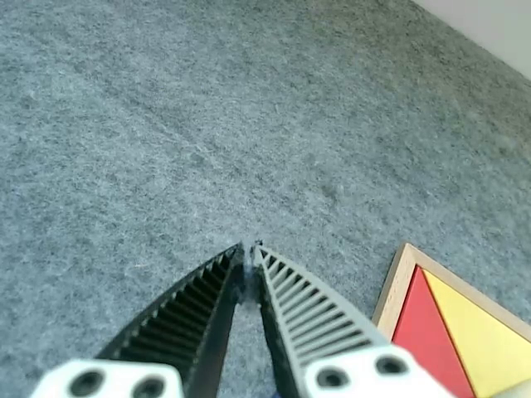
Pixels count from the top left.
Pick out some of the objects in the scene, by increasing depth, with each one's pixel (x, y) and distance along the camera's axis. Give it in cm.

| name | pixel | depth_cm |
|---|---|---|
| red triangular block | [420, 329] | 19.1 |
| wooden puzzle tray | [469, 342] | 19.6 |
| yellow triangular block | [494, 357] | 19.6 |

